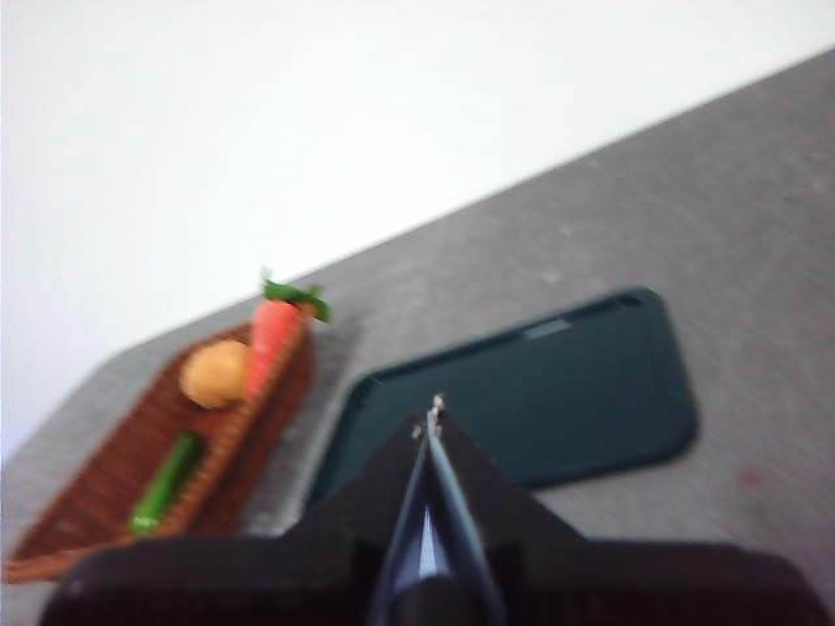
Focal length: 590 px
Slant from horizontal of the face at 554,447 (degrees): 2 deg
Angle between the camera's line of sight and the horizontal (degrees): 25 deg
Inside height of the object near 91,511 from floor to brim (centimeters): 5.5 cm
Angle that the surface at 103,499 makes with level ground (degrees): 69 deg
